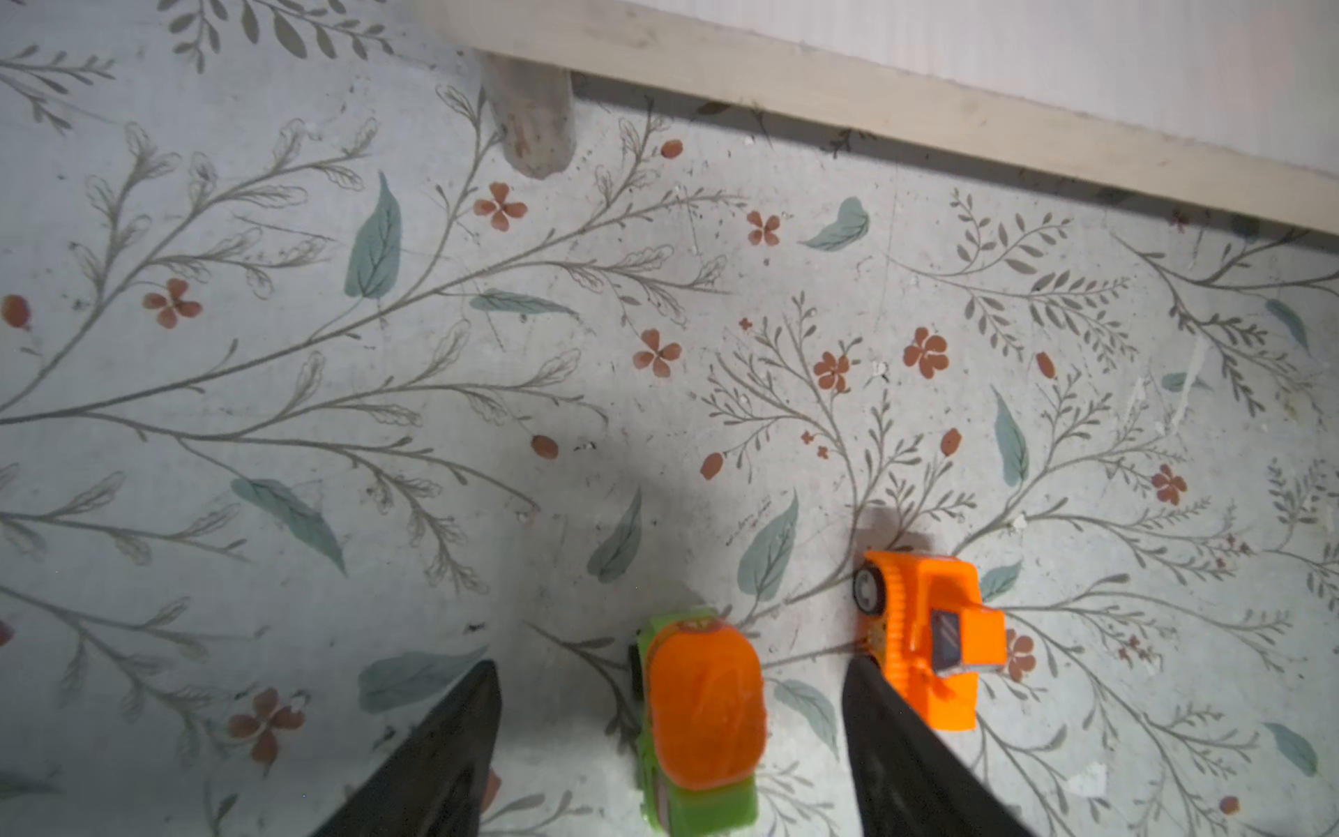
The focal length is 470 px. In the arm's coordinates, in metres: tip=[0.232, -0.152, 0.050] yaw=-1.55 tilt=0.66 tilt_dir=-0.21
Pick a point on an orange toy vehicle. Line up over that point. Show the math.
Orange toy vehicle: at (932, 635)
Going straight down, the gripper lands at: (660, 677)
Offset right in the image ≈ 0.073 m
Offset up in the image ≈ 0.002 m
Image right, in the arm's axes = (cos(yaw), sin(yaw)) = (cos(-1.55), sin(-1.55)) = (0.021, -1.000)
Image up, in the arm's axes = (-sin(yaw), cos(yaw)) = (1.000, 0.021)
Move = offset right × image right + offset up × image up = 0.073 × (0.021, -1.000) + 0.002 × (1.000, 0.021) = (0.004, -0.073) m
Goal = tip + move = (0.232, -0.152) + (0.004, -0.073) = (0.236, -0.225) m
Length of the move = √(0.004² + (-0.073)²) = 0.073 m
Already lined up (within 0.02 m)? 0.073 ≥ 0.02, so no
